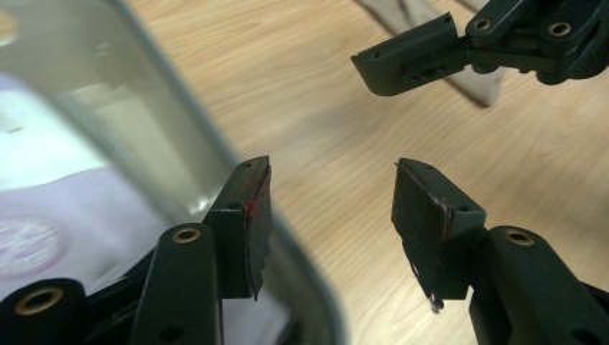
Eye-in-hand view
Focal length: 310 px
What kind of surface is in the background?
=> It is a light brown surface with a wood grain.
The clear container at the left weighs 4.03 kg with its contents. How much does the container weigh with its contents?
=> 4.03 kg
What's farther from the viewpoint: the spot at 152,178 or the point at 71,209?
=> The spot at 152,178
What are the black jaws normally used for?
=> gripping and picking up objects
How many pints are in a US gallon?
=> There are 8 US pints in a US gallon.
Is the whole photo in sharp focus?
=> No, the gripper jaws are fairly sharp but the container at the left is blurry.
